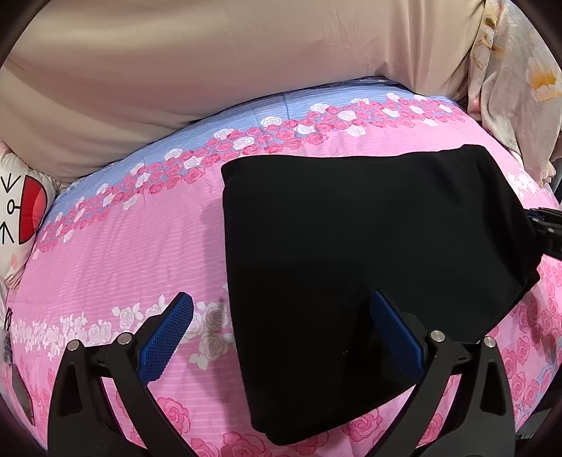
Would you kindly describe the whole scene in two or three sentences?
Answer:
A piece of black fabric lies on a bed covered with a pink and blue floral sheet. Black gripper fingers with blue pads reach in from the bottom of the view, and another dark gripper part is at the right edge by the fabric. A beige headboard is behind the bed, with part of a white pillow with black and red markings at the left.
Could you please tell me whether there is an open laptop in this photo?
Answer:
No, there is no open laptop in this photo.
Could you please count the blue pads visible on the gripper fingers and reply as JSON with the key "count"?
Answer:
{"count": 2}
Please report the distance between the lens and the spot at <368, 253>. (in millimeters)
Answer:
131 millimetres
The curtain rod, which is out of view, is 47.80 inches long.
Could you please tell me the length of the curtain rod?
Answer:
The curtain rod is 47.80 inches long.
